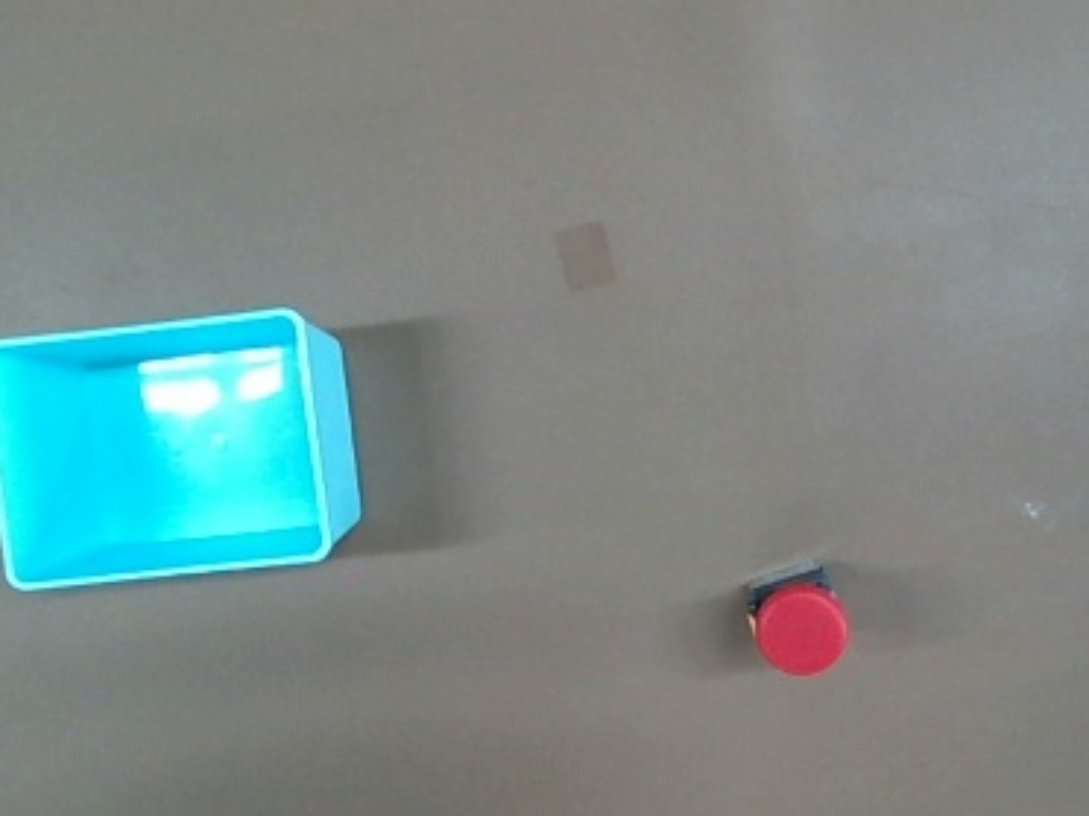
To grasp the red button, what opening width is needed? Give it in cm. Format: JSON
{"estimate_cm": 3.8}
